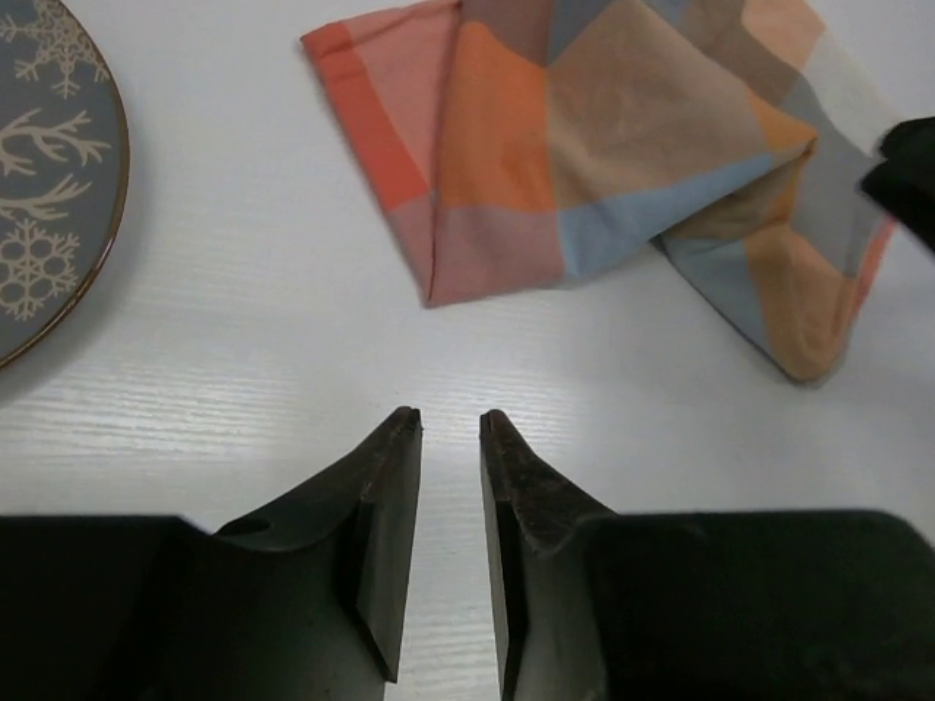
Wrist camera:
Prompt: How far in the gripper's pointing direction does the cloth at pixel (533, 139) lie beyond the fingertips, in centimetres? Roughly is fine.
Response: about 20 centimetres

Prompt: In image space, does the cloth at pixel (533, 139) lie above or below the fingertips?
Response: above

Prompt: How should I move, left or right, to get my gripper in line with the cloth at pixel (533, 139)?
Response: right

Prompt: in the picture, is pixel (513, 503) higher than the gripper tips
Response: no

